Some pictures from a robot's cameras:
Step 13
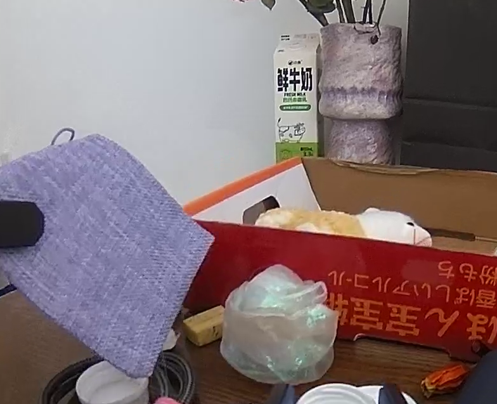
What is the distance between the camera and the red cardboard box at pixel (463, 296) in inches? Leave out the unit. 9.2
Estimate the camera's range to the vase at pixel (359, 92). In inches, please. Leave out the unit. 26.7
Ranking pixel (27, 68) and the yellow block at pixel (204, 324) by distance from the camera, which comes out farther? pixel (27, 68)
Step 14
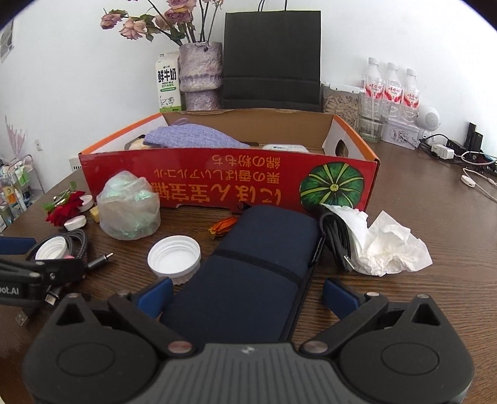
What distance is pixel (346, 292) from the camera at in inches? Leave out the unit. 4.2
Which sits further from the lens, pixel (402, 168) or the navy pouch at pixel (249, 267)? pixel (402, 168)
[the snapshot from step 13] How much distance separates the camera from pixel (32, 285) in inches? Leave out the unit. 7.6
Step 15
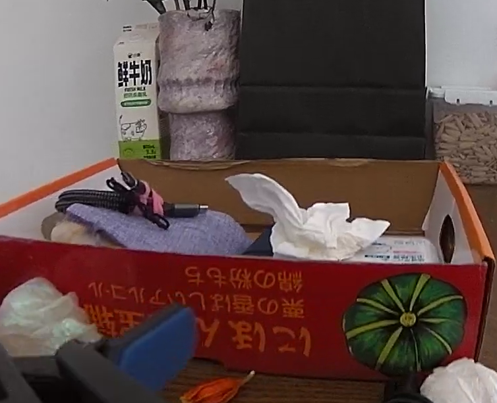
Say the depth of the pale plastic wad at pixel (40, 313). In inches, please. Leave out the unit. 8.7
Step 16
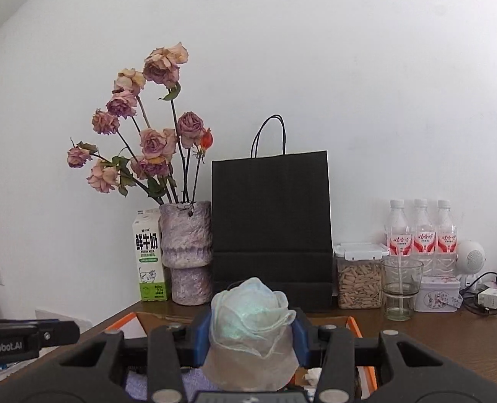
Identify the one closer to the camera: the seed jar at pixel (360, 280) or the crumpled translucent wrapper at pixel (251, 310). crumpled translucent wrapper
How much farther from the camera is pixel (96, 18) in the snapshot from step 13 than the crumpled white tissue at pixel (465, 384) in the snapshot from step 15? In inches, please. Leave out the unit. 36.7
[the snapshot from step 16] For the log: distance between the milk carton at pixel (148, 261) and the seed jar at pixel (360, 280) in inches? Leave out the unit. 19.8
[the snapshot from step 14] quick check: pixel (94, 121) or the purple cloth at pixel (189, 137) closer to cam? purple cloth at pixel (189, 137)
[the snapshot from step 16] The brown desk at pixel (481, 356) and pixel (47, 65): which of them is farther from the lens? pixel (47, 65)
